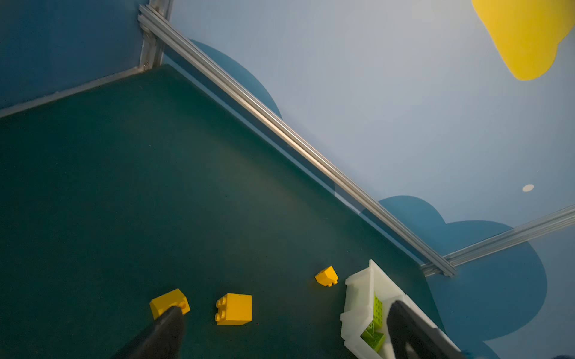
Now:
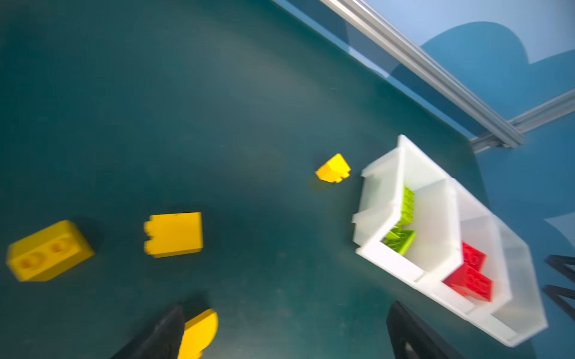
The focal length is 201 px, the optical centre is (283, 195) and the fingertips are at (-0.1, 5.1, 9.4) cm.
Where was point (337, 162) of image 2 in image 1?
[330, 272]
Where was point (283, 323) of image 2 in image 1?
out of view
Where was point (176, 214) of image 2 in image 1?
[239, 295]
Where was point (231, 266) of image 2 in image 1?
[260, 340]
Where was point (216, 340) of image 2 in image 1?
out of view
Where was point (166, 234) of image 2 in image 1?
[234, 307]
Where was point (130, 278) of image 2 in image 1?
[200, 338]
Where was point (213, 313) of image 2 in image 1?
out of view
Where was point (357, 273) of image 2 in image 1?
out of view
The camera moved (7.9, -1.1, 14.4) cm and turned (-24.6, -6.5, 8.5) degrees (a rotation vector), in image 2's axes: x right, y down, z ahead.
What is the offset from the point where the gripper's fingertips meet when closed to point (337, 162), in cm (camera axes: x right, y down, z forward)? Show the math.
Match in image 1: (330, 272)
Lens distortion: small
Without the rotation = (330, 272) rotated by (24.6, 6.5, -8.5) degrees = (356, 174)
Parallax in x = 356 - 337 = 19 px
Pixels from centre = 356 - 283 = 73 px
Depth = (focal length × move right - pixels from centre × move ahead) / parallax = (201 × 7.9 - 73 × 14.4) / 19 = (1587.9 - 1051.2) / 19 = 536.7 / 19 = 28.2 cm
Right of the camera ≈ 7.6 cm
Down from the camera ≈ -4.4 cm
From the fingertips = (right, down, depth) - fingertips = (7.6, -4.4, 28.2) - (-0.1, 5.1, 9.4) = (7.7, -9.5, 18.8) cm
Is that point where the fingertips would close? no
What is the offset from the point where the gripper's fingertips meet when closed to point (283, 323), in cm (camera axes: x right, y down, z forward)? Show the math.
Match in image 1: out of view, so can't triangulate
Depth by eye ≈ 22.4 cm
Right of the camera ≈ 0.0 cm
Down from the camera ≈ 13.2 cm
From the fingertips = (right, down, depth) - fingertips = (0.0, 13.2, 22.4) - (-0.1, 5.1, 9.4) = (0.1, 8.1, 13.0) cm
Is that point where the fingertips would close? no
